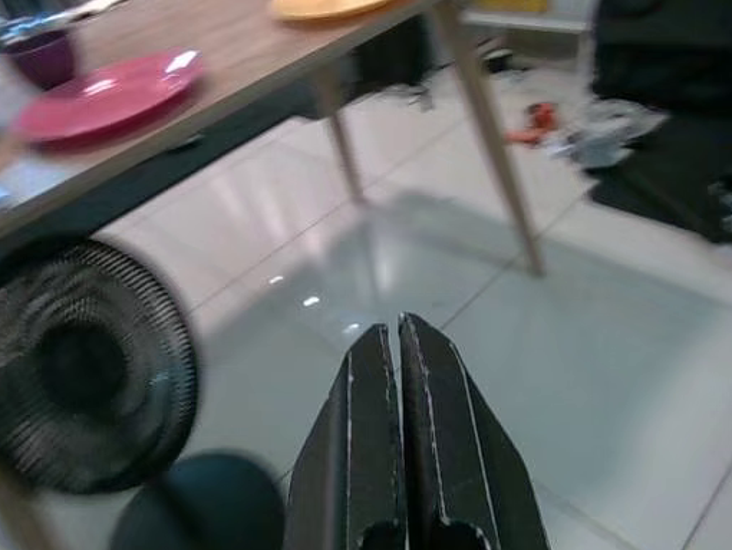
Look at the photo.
### Tell me if the surface at (x=76, y=293) is beyond 150 centimetres from the camera. Reply YES or NO.
NO

### Tell me if the surface at (x=43, y=56) is beyond 200 centimetres from the camera. Reply YES or NO.
NO

### Tell me if the surface at (x=76, y=310) is beyond 27 centimetres from the camera. Reply YES or NO.
YES

### Tell me if the surface at (x=142, y=409) is beyond 200 centimetres from the camera. Reply YES or NO.
NO

### Tell me if the surface at (x=149, y=392) is beyond 32 centimetres from the camera. Reply YES or NO.
YES

